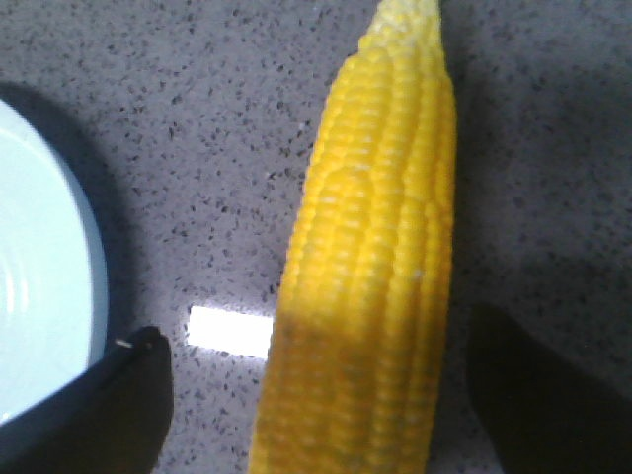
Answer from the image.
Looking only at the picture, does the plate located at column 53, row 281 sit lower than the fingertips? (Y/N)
N.
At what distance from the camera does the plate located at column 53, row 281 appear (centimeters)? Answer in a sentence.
As far as I can tell, the plate located at column 53, row 281 is 19.0 centimetres from the camera.
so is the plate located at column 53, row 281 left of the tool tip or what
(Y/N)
Y
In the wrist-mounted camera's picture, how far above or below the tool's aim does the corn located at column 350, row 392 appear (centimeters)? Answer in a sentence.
Seen from the wrist camera, the corn located at column 350, row 392 sits off the gripper axis vertically, at 0.8 centimetres down.
